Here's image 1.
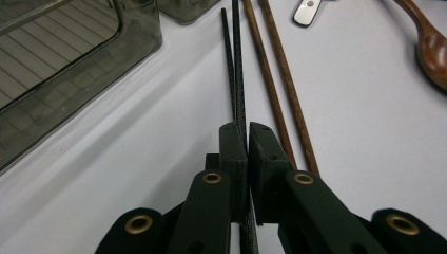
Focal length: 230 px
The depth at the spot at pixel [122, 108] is 15 centimetres.
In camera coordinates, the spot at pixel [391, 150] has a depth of 15 centimetres.
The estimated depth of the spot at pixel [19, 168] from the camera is 13 centimetres.
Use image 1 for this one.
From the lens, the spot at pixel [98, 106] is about 15 centimetres away.
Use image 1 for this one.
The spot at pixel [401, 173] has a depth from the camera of 15 centimetres.
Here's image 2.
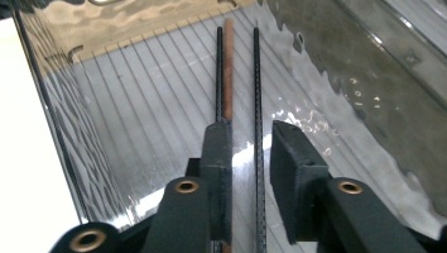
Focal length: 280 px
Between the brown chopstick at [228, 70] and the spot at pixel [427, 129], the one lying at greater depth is the brown chopstick at [228, 70].
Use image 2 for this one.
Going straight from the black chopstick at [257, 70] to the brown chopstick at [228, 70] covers 2 centimetres.
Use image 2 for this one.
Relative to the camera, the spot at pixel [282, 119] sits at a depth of 20 centimetres.
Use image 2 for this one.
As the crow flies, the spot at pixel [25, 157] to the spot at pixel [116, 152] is 6 centimetres.
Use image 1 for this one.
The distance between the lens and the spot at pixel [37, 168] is 13 centimetres.
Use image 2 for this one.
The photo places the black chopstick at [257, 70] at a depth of 21 centimetres.
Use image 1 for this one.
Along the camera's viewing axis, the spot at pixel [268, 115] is 16 centimetres out.
